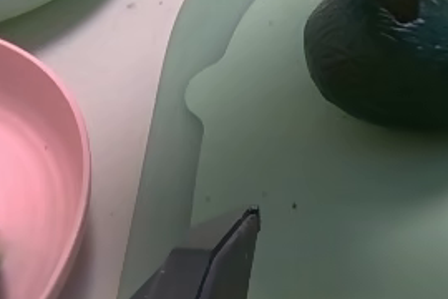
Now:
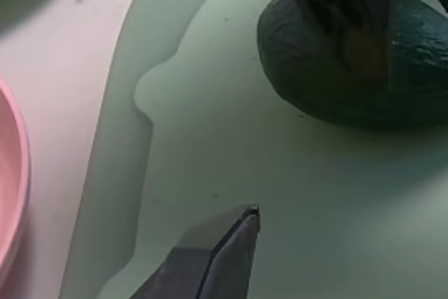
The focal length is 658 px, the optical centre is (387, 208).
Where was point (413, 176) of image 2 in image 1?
out of view
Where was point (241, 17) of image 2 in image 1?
[285, 21]
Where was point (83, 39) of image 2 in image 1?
[135, 42]
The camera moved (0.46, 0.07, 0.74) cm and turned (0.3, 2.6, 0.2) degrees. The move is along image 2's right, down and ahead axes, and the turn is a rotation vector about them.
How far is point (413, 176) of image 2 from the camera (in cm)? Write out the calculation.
In image 1: out of view, so can't triangulate
Estimated depth ≈ 25.1 cm
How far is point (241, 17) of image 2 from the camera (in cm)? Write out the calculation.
In image 1: (285, 21)
Lens distortion: small
With the camera's turn undone = (285, 21) rotated by (-0.3, -2.6, -0.2) degrees = (254, 24)
Shift in x = 254 − 241 = 13 px
Pixels from centre = 254 − 387 = -133 px
Depth = (focal length × move right − pixels from centre × move ahead) ÷ shift = (658 × 0.46 − (-133) × 0.74) ÷ 13 = (302.68 − (-98.42)) ÷ 13 = 401.1 ÷ 13 = 30.9 cm
